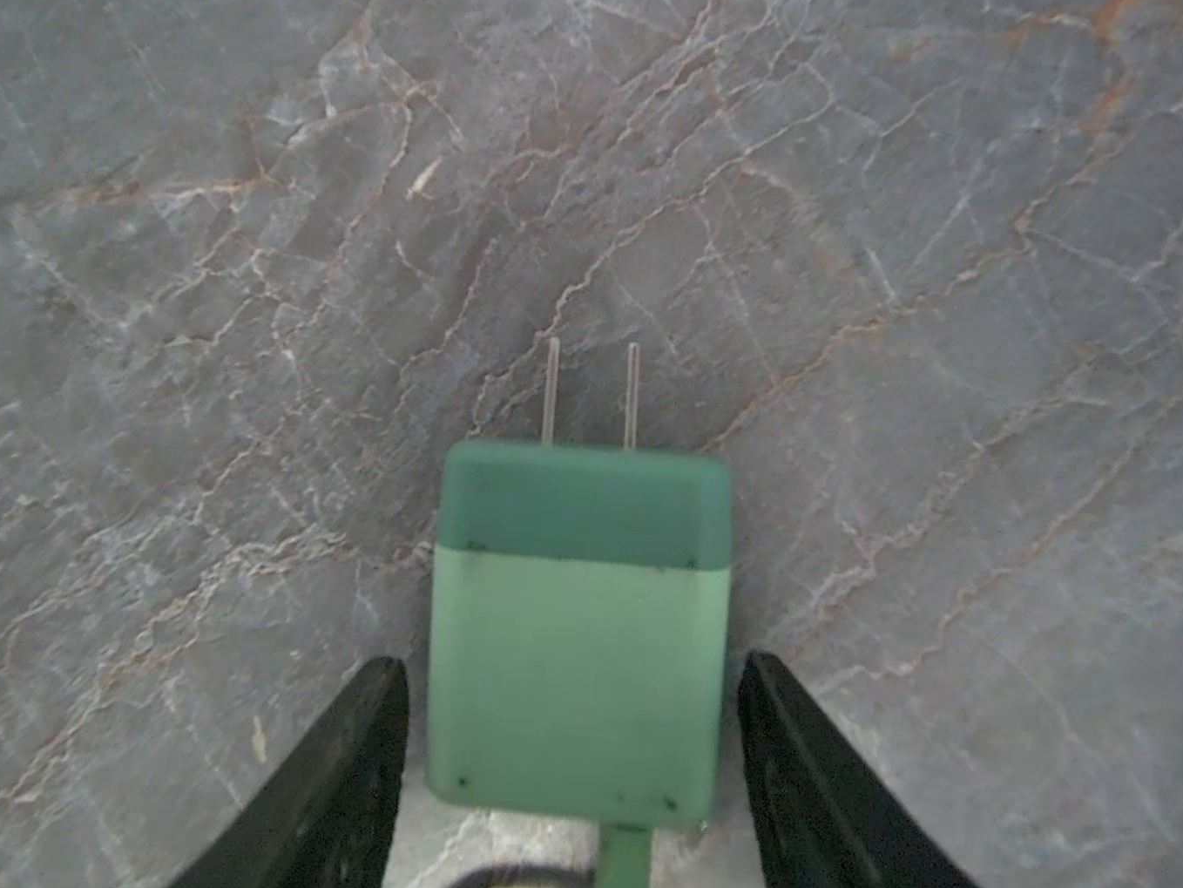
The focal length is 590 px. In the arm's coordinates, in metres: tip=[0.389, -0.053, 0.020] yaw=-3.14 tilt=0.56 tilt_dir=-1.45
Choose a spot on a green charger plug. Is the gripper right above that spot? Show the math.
Green charger plug: at (581, 552)
Where the gripper would land: (568, 699)
Gap right in the image ≈ 0.003 m
Gap up in the image ≈ 0.025 m
Image right, in the arm's axes = (cos(yaw), sin(yaw)) = (cos(-3.14), sin(-3.14)) = (-1.000, -0.002)
Image up, in the arm's axes = (-sin(yaw), cos(yaw)) = (0.002, -1.000)
Move = gap right × image right + gap up × image up = 0.003 × (-1.000, -0.002) + 0.025 × (0.002, -1.000) = (-0.003, -0.025) m
New position = tip + move = (0.389, -0.053) + (-0.003, -0.025) = (0.386, -0.078) m
Length of the move = √((-0.003)² + (-0.025)²) = 0.025 m
Lined up (within 0.02 m)? 0.025 ≥ 0.02, so no
